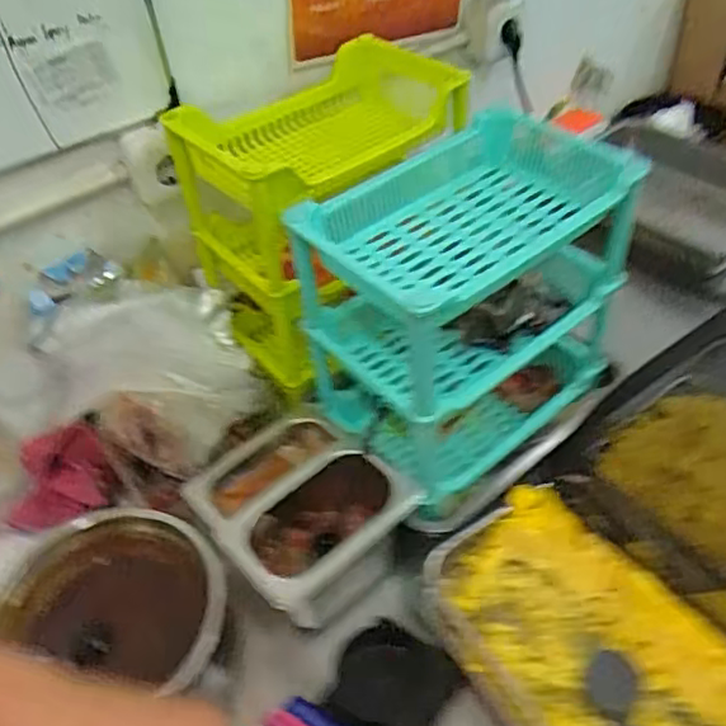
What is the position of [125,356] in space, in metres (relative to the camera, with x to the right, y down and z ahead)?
(-0.276, -0.008, 0.842)

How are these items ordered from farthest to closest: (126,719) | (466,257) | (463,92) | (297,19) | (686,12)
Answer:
1. (686,12)
2. (297,19)
3. (463,92)
4. (466,257)
5. (126,719)

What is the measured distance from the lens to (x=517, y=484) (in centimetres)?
78.7

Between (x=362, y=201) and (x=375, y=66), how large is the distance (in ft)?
0.759

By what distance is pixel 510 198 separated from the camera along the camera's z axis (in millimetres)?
756

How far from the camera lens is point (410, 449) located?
894 mm

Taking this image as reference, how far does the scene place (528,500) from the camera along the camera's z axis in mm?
766

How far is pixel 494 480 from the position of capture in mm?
785

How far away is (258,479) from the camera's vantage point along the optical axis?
788mm

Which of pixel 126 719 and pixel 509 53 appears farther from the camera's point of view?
pixel 509 53

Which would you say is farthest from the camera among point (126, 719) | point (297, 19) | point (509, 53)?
point (509, 53)

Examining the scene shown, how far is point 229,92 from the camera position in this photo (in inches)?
41.73

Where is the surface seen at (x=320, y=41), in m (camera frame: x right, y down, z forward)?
(-0.053, -0.399, 0.899)

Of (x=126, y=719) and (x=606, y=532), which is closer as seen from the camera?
(x=126, y=719)

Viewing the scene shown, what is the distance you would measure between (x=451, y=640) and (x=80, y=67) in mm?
711

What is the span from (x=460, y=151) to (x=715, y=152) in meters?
0.652

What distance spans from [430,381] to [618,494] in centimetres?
23.3

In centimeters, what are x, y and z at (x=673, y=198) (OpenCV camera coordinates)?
(54.5, -28.9, 127.3)

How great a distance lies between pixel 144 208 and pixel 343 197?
0.303 meters

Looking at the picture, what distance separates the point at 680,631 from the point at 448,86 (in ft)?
2.016

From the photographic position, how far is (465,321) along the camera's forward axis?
0.816m

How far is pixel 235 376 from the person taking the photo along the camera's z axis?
2.842 feet

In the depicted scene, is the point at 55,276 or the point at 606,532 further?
the point at 55,276
